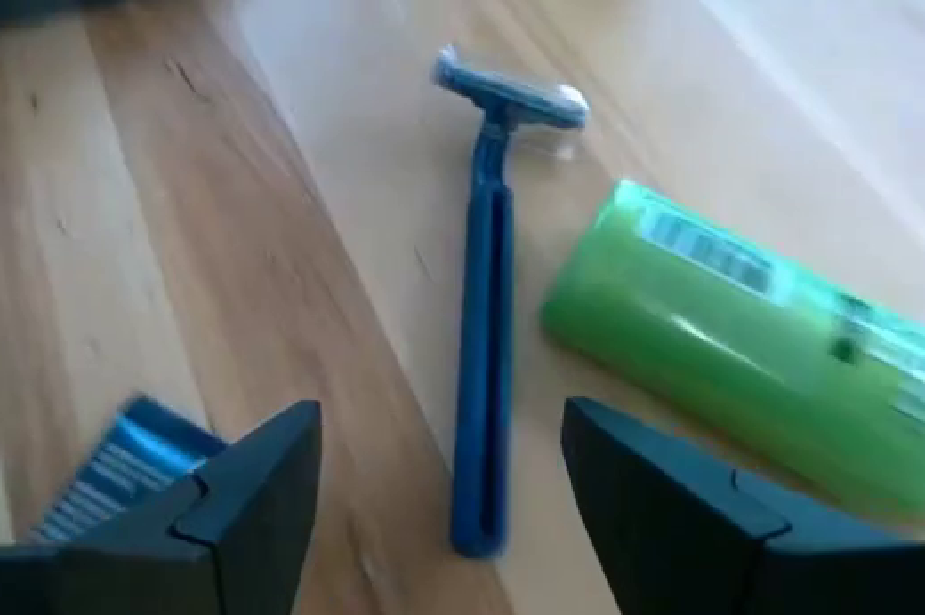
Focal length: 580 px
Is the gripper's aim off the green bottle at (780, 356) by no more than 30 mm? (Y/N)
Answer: N
